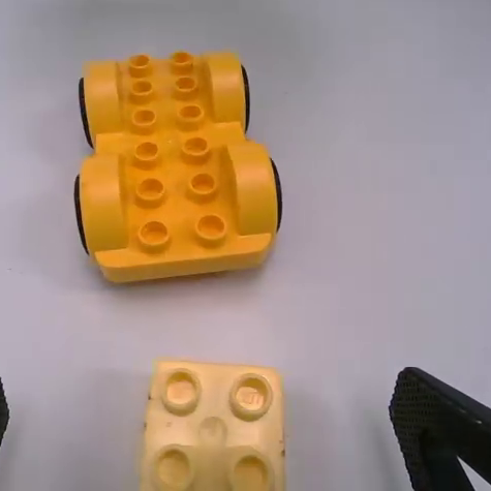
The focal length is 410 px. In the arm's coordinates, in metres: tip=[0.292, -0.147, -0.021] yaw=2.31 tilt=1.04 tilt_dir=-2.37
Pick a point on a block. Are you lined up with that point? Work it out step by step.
Block: at (213, 434)
Going straight down, the gripper lands at: (200, 393)
Gap right in the picture ≈ 0.003 m
Gap up in the picture ≈ -0.010 m
Picture right, in the arm's axes = (cos(yaw), sin(yaw)) = (cos(2.31), sin(2.31)) = (-0.674, 0.739)
Picture up, in the arm's axes = (-sin(yaw), cos(yaw)) = (-0.739, -0.674)
Move = gap right · picture right + gap up · picture up = 0.003 · (-0.674, 0.739) + (-0.010) · (-0.739, -0.674) = (0.005, 0.009) m
New position = tip + move = (0.292, -0.147) + (0.005, 0.009) = (0.297, -0.138) m
Distance to move = √(0.005² + 0.009²) = 0.010 m
Lined up (within 0.02 m)? 0.010 < 0.02, so yes
